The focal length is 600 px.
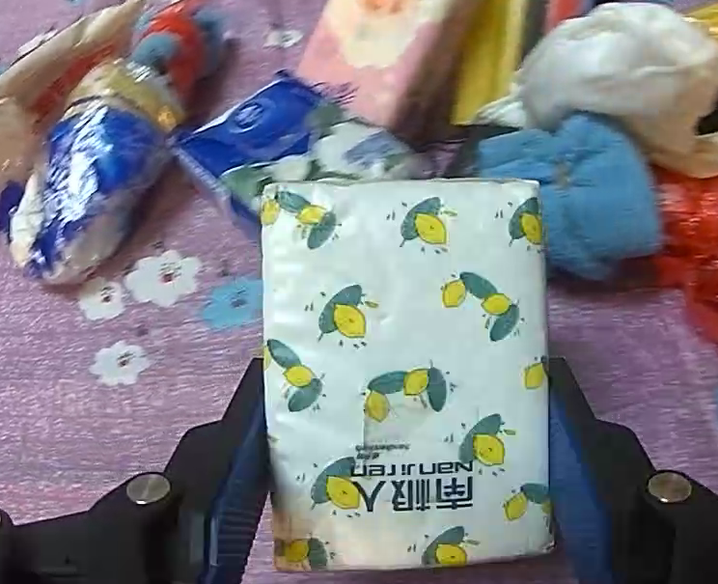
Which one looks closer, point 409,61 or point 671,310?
point 671,310

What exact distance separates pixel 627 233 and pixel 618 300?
35 mm

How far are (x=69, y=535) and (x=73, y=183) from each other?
14.4 centimetres

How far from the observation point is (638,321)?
177mm

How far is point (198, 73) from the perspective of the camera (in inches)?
9.68

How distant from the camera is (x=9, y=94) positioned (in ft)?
0.637

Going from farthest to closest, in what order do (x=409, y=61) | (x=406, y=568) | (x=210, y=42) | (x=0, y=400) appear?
1. (x=210, y=42)
2. (x=409, y=61)
3. (x=0, y=400)
4. (x=406, y=568)

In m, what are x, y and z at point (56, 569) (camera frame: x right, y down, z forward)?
(-0.044, 0.041, 0.071)

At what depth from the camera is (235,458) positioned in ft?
0.296

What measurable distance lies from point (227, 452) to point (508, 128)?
6.09 inches

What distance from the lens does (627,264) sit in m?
0.189

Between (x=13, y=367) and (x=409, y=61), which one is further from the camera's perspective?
(x=409, y=61)

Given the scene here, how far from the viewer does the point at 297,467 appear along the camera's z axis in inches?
3.96

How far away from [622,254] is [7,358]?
0.665ft

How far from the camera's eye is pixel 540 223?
0.349 feet

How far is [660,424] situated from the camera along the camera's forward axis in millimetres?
157

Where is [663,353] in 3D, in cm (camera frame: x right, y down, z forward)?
(9.5, 2.2, 17.0)

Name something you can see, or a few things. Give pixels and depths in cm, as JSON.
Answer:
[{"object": "lemon-print tissue pack", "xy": [407, 370], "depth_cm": 10.2}]
